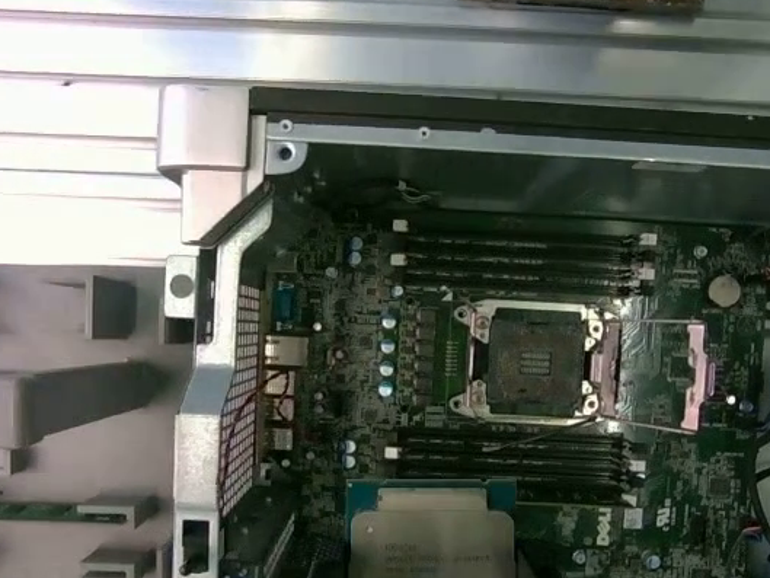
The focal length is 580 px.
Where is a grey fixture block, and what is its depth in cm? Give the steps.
Pixel: (109, 567)
Edge pixels: (81, 565), (148, 568)
Size in pixels = √((148 - 81)² + (568 - 565)²) = 67 px
Real size ≈ 3.9 cm
Depth = focal length × real size / size in pixels = 580 × 3.9 / 67 = 33.8 cm
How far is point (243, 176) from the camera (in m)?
0.210
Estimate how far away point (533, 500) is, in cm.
35.9
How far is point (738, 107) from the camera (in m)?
0.376
